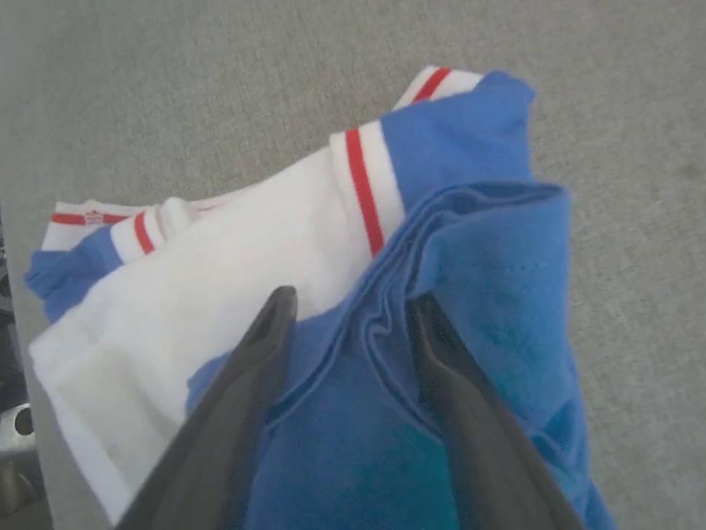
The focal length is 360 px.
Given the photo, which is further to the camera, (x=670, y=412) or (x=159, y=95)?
(x=159, y=95)

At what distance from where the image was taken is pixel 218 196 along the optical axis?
140 mm

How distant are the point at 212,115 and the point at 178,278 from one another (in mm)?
72

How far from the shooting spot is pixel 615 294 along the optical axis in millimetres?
128

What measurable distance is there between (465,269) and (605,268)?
7.0cm

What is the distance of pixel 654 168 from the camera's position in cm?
13.8

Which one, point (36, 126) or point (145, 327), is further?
point (36, 126)

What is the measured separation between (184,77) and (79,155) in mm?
60

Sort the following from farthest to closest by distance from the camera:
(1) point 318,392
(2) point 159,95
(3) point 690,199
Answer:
(2) point 159,95, (3) point 690,199, (1) point 318,392

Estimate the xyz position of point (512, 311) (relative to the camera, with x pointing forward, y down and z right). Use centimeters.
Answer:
(8.8, 1.1, 3.8)

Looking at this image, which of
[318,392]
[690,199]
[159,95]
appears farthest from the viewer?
[159,95]

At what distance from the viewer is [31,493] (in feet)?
1.026

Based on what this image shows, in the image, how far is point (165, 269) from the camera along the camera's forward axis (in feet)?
0.410

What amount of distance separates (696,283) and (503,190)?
3.56 inches

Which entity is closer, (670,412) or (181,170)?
(670,412)

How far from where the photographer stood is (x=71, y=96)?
0.165 m

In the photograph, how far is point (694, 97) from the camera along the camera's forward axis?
14.5 cm

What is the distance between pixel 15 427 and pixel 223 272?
0.428 m

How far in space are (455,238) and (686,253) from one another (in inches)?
3.95

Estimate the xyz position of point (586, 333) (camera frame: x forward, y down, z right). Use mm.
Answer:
(126, 23, 79)

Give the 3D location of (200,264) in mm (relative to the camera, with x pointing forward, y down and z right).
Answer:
(124, 0, -53)

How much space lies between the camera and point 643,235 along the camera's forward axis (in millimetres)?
132

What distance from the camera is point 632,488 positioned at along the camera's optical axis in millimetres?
117
